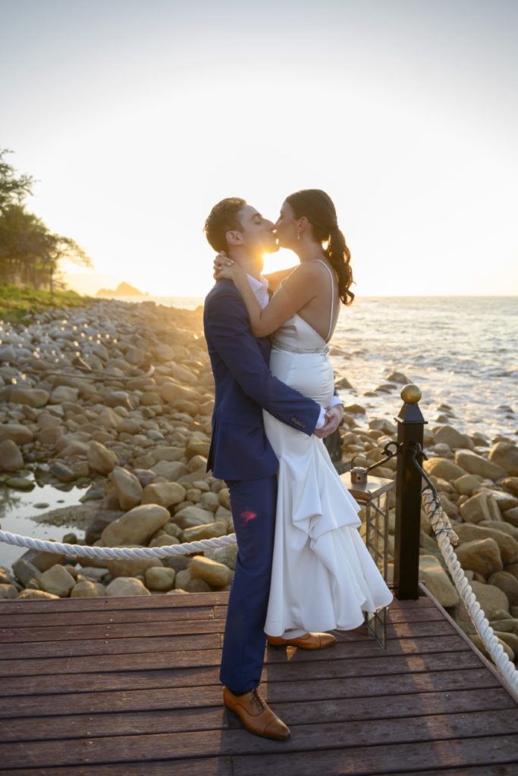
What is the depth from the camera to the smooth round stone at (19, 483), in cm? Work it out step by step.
Edge pixels: (4, 481), (35, 486)
Actual span across the view ≈ 38.9 cm
Span in pixels = √((35 − 4)² + (486 − 481)²) = 31 px
Focal length ≈ 600 px
Distance from the camera = focal length × actual span / span in pixels = 600 × 38.9 / 31 = 752.9 cm
